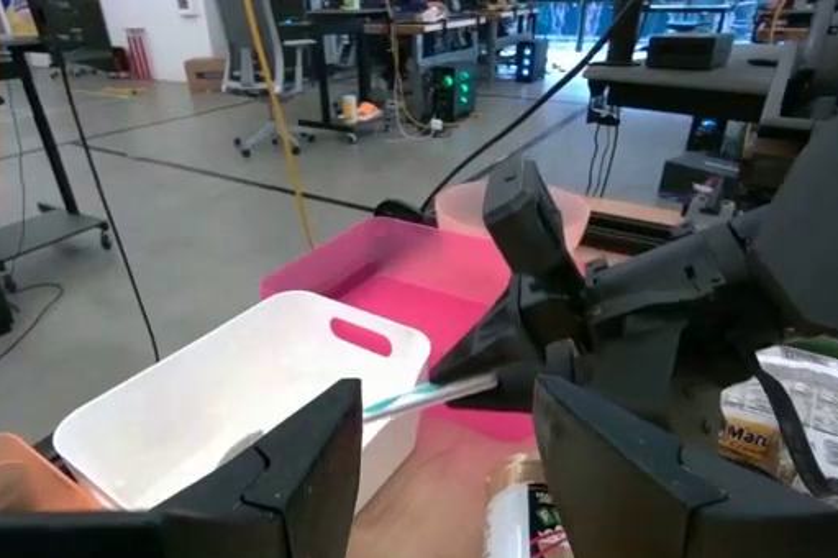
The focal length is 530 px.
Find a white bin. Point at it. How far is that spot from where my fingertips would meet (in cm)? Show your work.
Where the fingertips would meet: at (443, 393), depth: about 11.0 cm
White bin: at (151, 435), depth: about 32.6 cm
Ahead = object depth - fingertip depth = 32.6 - 11.0 = 21.6 cm
Right of the fingertips: about -16.0 cm
Down from the fingertips: about 6.4 cm
Straight-line distance = sqrt(ahead^2 + right^2 + down^2) = sqrt(21.6^2 + (-16.0)^2 + 6.4^2) = 27.6 cm
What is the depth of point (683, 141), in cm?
390.3
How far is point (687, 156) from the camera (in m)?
3.350
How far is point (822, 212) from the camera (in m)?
0.140
